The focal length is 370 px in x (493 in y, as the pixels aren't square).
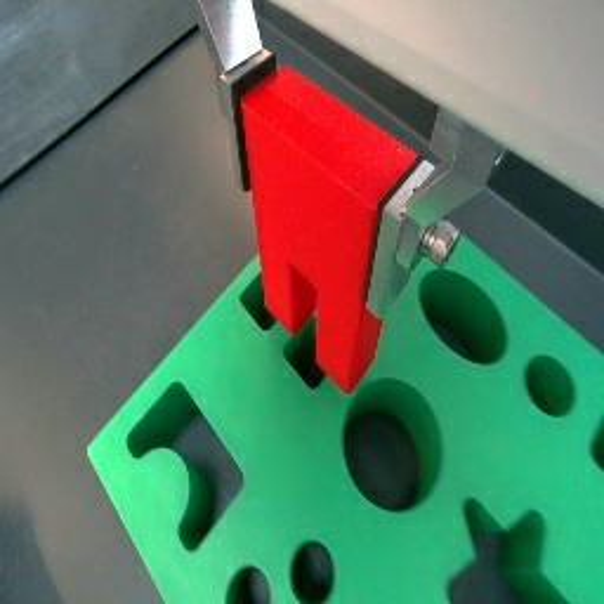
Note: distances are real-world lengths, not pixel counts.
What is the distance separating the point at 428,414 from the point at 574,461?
0.233ft

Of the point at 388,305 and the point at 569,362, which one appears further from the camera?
the point at 569,362

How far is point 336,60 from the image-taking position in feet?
1.184

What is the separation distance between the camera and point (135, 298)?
0.288 metres

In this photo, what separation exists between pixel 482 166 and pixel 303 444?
14.1 centimetres

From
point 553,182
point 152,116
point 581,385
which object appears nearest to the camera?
point 581,385

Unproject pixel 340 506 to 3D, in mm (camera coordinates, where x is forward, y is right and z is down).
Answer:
(182, 23, 76)

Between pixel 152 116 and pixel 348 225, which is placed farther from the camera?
pixel 152 116

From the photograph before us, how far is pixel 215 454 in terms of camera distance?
0.239 m

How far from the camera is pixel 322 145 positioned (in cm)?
11.9

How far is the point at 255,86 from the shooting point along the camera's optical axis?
5.26 inches

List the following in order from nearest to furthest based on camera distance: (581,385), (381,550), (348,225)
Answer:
(348,225)
(381,550)
(581,385)

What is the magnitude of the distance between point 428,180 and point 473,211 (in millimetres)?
231

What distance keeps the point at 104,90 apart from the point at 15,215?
4.94 inches

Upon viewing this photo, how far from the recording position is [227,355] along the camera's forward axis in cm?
21.4

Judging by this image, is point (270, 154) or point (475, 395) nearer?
point (270, 154)

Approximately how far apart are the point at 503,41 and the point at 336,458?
0.525ft

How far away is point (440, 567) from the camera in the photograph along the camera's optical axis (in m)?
0.170

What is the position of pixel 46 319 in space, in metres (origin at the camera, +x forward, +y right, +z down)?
(0.286, -0.195, 0.011)

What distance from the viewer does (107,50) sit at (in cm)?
36.8

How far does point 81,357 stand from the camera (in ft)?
0.895

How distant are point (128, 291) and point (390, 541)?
9.12 inches

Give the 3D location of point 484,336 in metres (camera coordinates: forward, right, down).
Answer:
(0.234, 0.121, 0.017)
